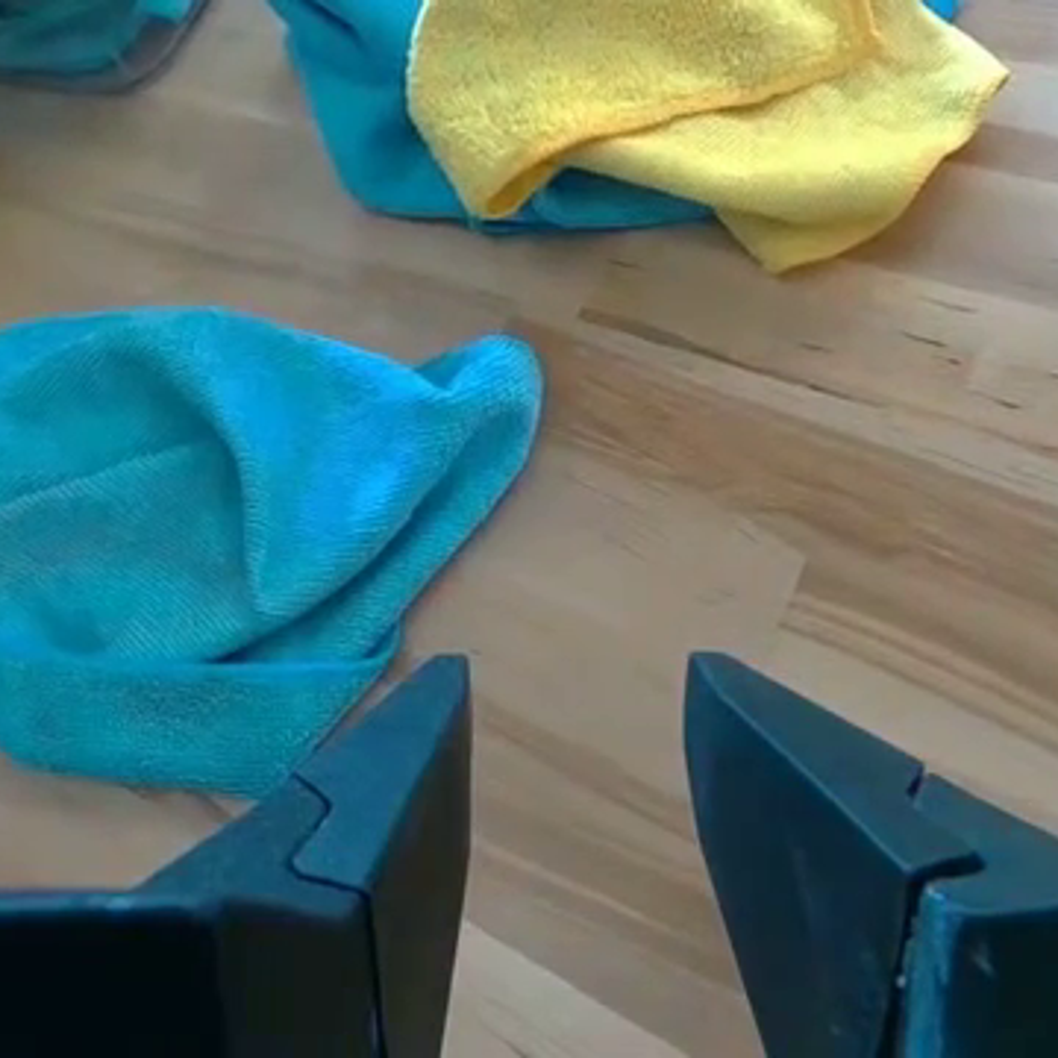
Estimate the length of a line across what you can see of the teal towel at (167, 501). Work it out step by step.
Physical size ≈ 15.0 cm
Opposite edges: (142, 783), (185, 309)
Size in pixels = √((185 − 142)² + (783 − 309)²) = 476 px
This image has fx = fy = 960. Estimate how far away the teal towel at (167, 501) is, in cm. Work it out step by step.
Depth = focal length × physical size / size in pixels = 960 × 15.0 / 476 = 30.3 cm
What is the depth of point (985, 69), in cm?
28.4
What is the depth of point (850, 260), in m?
0.29
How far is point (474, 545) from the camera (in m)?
0.29
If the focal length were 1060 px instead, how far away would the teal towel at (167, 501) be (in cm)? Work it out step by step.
Depth = focal length × physical size / size in pixels = 1060 × 15.0 / 476 = 33.4 cm
